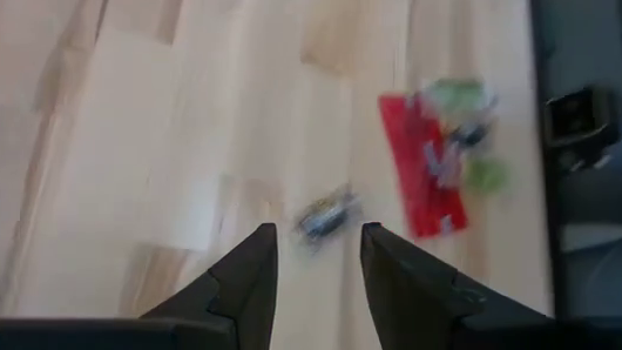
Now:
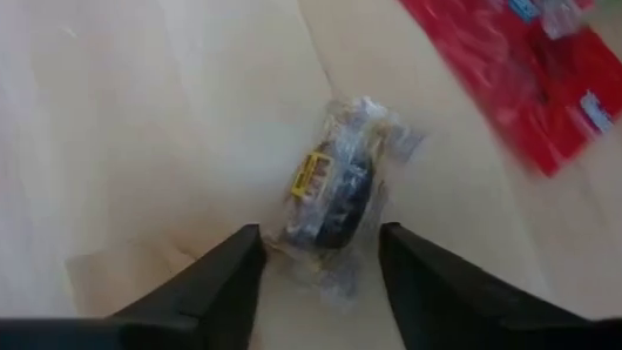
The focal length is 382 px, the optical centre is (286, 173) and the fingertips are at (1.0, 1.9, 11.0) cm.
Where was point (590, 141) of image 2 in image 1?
[440, 233]
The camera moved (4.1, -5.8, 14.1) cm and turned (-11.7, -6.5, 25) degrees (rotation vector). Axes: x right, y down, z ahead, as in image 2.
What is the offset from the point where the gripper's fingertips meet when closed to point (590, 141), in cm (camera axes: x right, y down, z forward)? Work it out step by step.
Match in image 1: (440, 233)
Lens distortion: small
Without the rotation = (440, 233) rotated by (11.7, 6.5, -25) degrees = (488, 73)
Disparity in x = 488 − 590 = -102 px
Pixels from centre = 488 − 286 = 202 px
Depth = (focal length × move right − pixels from centre × move ahead) / disparity = (382 × 4.1 − 202 × 14.1) / (-102) = (1566.2 − 2848.2) / (-102) = -1282 / (-102) = 12.6 cm
Right of the camera ≈ 10.2 cm
Down from the camera ≈ -1.1 cm
Offset = (right, down, depth) − fingertips = (10.2, -1.1, 12.6) − (1.0, 1.9, 11.0) = (9.2, -3.0, 1.6) cm
Between the fingers? no
